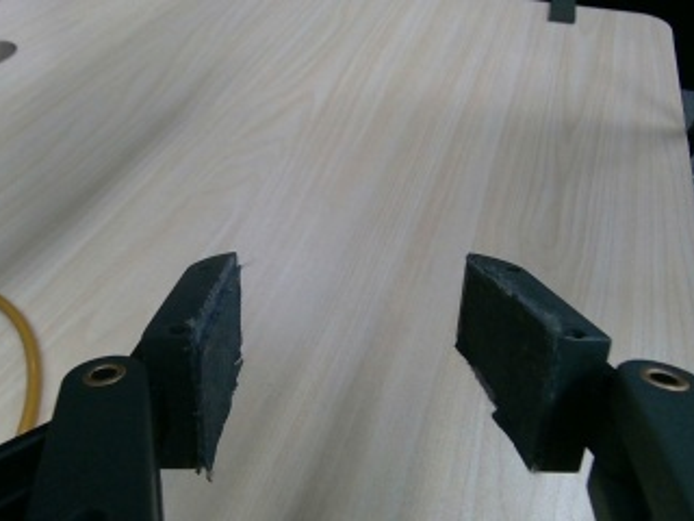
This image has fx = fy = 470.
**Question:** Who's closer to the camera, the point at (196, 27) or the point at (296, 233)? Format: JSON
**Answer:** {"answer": "point at (296, 233)"}

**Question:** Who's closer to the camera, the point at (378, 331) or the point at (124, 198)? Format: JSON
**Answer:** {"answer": "point at (378, 331)"}

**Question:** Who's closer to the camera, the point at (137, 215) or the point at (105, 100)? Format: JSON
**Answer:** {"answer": "point at (137, 215)"}

